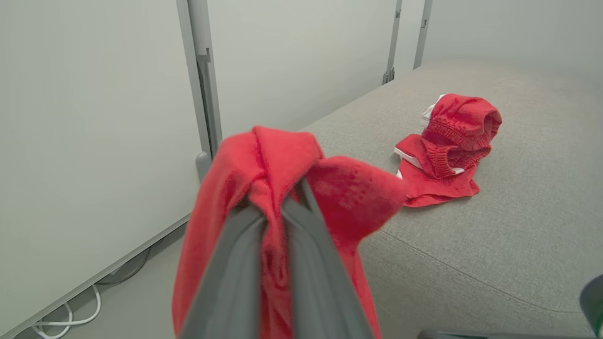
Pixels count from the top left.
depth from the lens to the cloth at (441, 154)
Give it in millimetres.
~428 millimetres
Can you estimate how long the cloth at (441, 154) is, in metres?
~0.169 metres
